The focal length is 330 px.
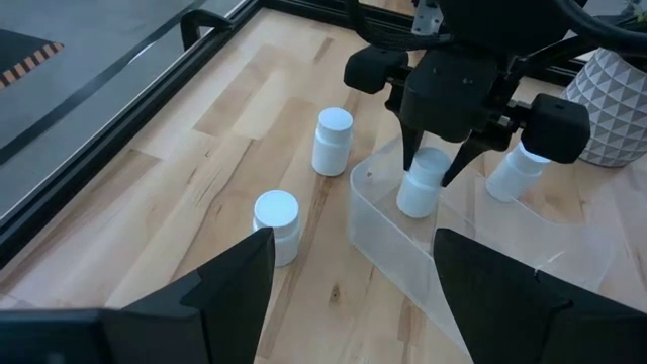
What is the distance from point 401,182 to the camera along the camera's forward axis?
1.194 ft

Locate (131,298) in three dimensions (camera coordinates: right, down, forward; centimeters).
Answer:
(-17.2, 10.0, 28.8)

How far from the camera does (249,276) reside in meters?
0.08

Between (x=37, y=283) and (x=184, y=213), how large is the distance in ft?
0.44

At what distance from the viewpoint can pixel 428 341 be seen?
292mm

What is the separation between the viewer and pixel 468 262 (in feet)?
0.28

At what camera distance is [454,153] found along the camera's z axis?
339 millimetres

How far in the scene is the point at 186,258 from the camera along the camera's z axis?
0.31m

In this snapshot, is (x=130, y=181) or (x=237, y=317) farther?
(x=130, y=181)

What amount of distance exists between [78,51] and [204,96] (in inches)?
97.10

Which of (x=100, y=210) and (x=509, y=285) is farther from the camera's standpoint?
(x=100, y=210)

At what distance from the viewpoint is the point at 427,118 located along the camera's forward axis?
208mm

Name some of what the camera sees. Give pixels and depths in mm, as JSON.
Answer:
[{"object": "white pill bottle", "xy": [422, 184], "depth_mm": 340}]

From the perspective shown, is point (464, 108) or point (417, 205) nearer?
point (464, 108)

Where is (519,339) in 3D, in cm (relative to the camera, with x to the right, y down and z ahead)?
(4.0, 3.2, 6.7)

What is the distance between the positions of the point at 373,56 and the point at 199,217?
0.23 m

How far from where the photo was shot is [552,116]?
22.6cm

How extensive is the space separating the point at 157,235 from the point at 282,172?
0.489 ft
